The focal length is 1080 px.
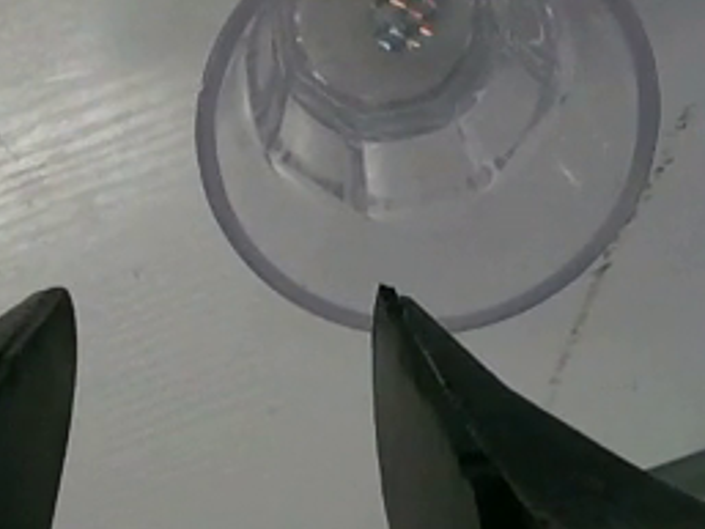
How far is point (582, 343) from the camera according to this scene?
25.0cm

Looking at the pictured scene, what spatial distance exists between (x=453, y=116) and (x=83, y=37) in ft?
0.252

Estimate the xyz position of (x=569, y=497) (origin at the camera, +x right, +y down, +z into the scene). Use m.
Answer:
(0.016, 0.017, 0.082)

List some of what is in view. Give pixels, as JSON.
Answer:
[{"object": "small clear glass", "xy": [426, 111]}]

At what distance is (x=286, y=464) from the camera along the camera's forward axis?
0.856ft

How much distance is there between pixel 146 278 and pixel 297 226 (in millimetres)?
35

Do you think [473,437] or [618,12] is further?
[618,12]

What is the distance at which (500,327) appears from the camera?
24.7 cm

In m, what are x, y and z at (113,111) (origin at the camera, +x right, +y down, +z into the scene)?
(-0.049, -0.032, 0.217)

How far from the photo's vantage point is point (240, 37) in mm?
211

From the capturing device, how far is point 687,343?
0.252m

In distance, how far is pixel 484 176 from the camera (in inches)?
9.03

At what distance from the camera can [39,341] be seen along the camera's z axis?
0.409ft

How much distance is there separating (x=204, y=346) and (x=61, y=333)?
10.5cm

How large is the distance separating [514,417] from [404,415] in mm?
20

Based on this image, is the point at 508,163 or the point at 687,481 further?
the point at 687,481

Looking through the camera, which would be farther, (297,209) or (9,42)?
(297,209)

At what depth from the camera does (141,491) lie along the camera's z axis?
0.859 ft
